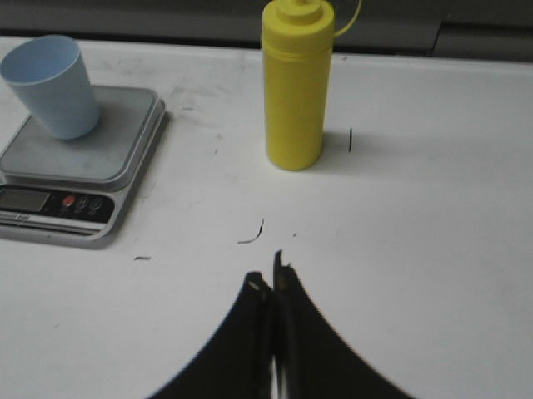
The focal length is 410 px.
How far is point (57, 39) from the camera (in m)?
0.418
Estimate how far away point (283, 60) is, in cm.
34.9
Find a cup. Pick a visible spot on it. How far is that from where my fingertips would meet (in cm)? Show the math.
Where the fingertips would meet: at (274, 302), depth ≈ 11.7 cm
Cup: at (43, 70), depth ≈ 42.8 cm
Forward = object depth - fingertip depth = 42.8 - 11.7 = 31.1 cm
Right of the fingertips ≈ -23.1 cm
Down from the fingertips ≈ -15.6 cm
Straight-line distance = √(forward² + right² + down²) = √(31.1² + (-23.1)² + (-15.6)²) = 41.8 cm
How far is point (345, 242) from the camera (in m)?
0.406
